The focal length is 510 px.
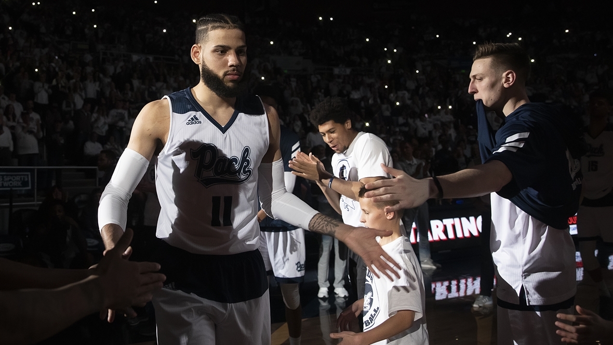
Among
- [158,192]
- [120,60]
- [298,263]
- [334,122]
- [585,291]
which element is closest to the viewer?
[158,192]

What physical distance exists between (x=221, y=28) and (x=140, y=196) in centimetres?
399

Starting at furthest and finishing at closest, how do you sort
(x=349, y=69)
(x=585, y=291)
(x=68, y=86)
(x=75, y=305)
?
(x=349, y=69) → (x=68, y=86) → (x=585, y=291) → (x=75, y=305)

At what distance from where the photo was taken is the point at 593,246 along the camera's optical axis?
550 cm

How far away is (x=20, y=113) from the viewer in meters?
8.34

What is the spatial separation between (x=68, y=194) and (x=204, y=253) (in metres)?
6.82

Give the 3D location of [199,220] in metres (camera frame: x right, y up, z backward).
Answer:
(-0.50, -0.22, -2.38)

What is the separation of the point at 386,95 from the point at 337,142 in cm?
1245

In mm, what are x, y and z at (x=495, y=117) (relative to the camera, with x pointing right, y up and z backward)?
(5213, 1523, -13992)

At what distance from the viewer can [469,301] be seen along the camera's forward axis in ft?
19.7

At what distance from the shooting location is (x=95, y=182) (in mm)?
8258

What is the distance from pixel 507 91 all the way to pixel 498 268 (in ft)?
2.99

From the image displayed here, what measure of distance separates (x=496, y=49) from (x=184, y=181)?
5.46ft

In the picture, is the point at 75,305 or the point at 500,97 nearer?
the point at 75,305

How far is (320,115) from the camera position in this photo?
157 inches

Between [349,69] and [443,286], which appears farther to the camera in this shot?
[349,69]

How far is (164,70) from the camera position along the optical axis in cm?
1248

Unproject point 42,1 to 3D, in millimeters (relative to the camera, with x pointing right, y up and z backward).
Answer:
(-7461, 4830, -14383)

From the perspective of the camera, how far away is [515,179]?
6.81ft

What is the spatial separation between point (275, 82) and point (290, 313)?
1019 cm

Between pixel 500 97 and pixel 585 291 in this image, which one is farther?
pixel 585 291

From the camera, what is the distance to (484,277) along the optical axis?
541cm

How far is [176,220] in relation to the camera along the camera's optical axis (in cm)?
240
